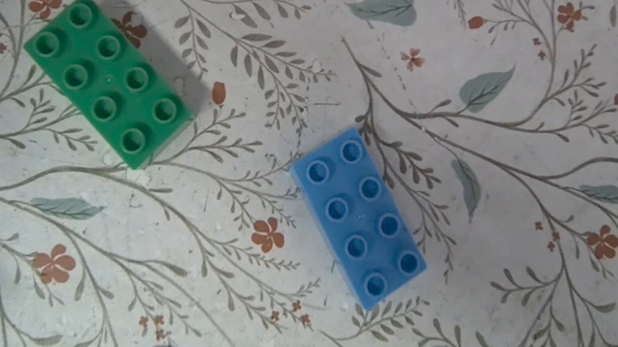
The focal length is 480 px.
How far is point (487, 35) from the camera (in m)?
0.241
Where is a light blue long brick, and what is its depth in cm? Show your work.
Pixel: (359, 216)
Opposite edges: (322, 145), (396, 289)
Apparent span = sqrt((396 - 322)^2 + (289 - 145)^2) = 162 px
Physical span ≈ 6.4 cm
Distance from the camera = focal length * physical span / apparent span = 480 * 6.4 / 162 = 19.0 cm
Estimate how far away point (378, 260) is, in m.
0.202
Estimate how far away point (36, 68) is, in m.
0.210
